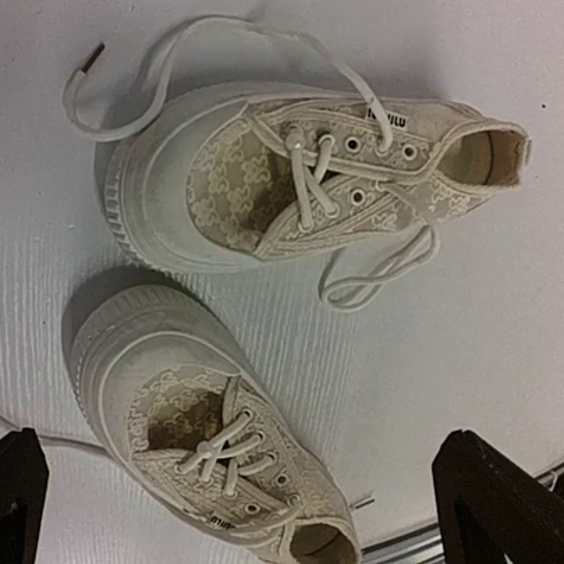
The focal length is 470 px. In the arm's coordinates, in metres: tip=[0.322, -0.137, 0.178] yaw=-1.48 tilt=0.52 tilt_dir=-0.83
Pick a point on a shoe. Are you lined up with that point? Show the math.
Shoe: pixel (171, 397)
Going straight down, the gripper lands at: (113, 275)
Gap right in the picture ≈ 0.017 m
Gap up in the picture ≈ -0.054 m
Picture right, in the arm's axes = (cos(yaw), sin(yaw)) = (cos(-1.48), sin(-1.48)) = (0.091, -0.996)
Picture up, in the arm's axes = (-sin(yaw), cos(yaw)) = (0.996, 0.091)
Move = gap right × picture right + gap up × picture up = 0.017 × (0.091, -0.996) + (-0.054) × (0.996, 0.091) = (-0.052, -0.022) m
Target = tip + move = (0.322, -0.137) + (-0.052, -0.022) = (0.270, -0.159) m
Distance to move = √((-0.052)² + (-0.022)²) = 0.056 m
Lined up (within 0.02 m)? 0.056 ≥ 0.02, so no
